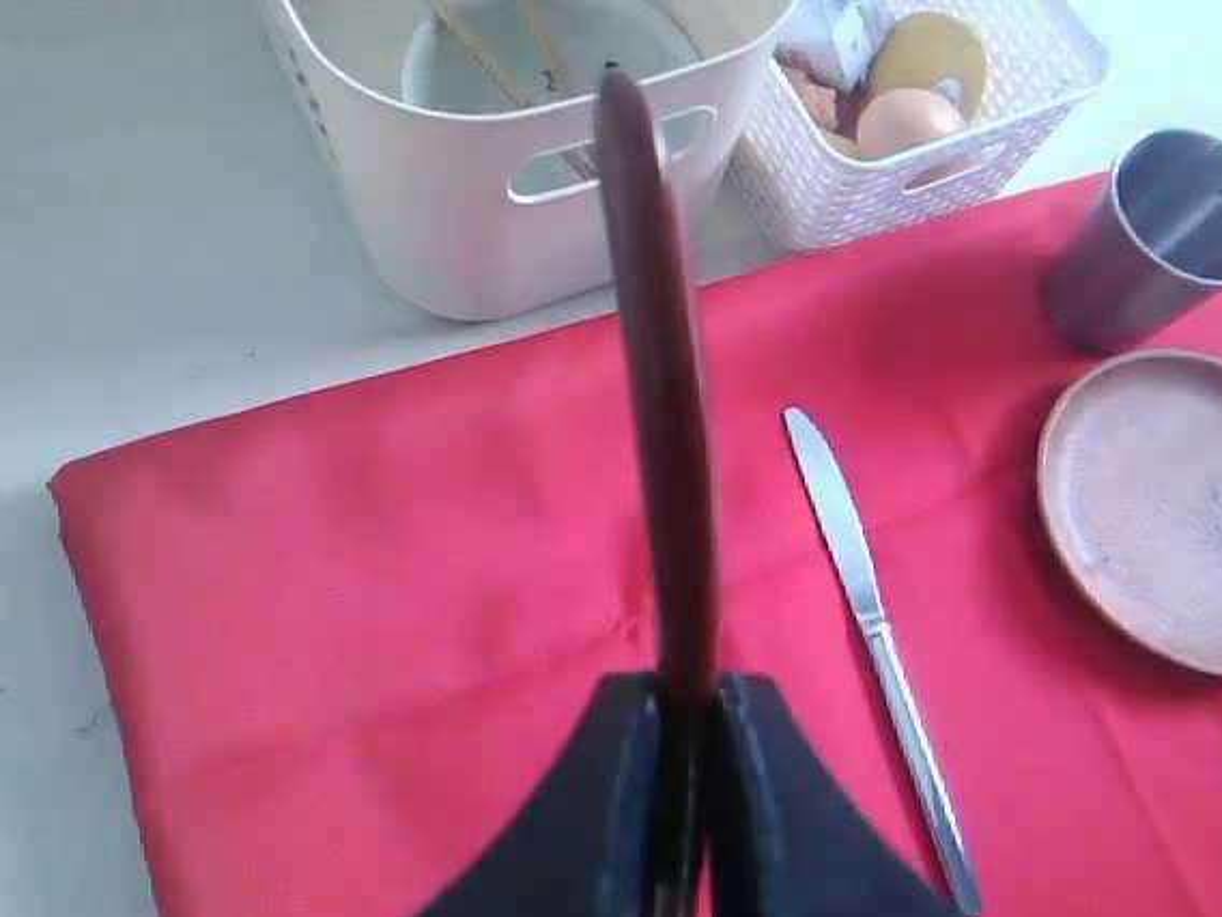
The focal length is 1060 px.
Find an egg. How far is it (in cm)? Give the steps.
Pixel: (900, 119)
Edge pixels: (857, 134), (949, 103)
Size in pixels = √((949 − 857)² + (134 − 103)²) = 97 px
Actual size ≈ 4.1 cm
Distance from the camera = focal length × actual size / size in pixels = 1060 × 4.1 / 97 = 44.8 cm
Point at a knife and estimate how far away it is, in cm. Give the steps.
Pixel: (825, 483)
Edge pixels: (798, 409), (979, 911)
Size in pixels = √((979 − 798)² + (911 − 409)²) = 534 px
Actual size ≈ 20.9 cm
Distance from the camera = focal length × actual size / size in pixels = 1060 × 20.9 / 534 = 41.5 cm
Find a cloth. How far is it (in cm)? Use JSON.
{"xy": [360, 593], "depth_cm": 39.4}
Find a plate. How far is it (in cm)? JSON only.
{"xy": [1197, 504], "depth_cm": 47.0}
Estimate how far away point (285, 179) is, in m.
0.475
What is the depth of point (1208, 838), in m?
0.418
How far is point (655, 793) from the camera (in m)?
0.092
